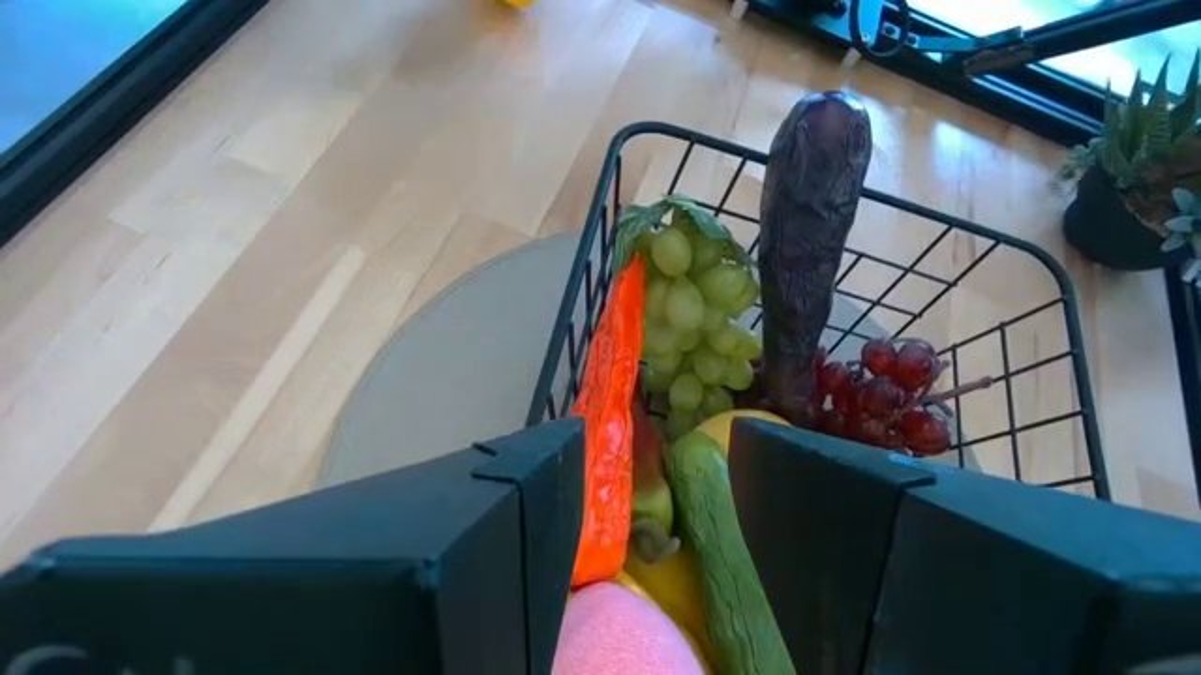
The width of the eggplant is 3.4 cm.
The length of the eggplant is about 13.8 cm.
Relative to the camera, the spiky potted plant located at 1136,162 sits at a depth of 44.4 cm.
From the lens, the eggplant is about 23.9 cm away.
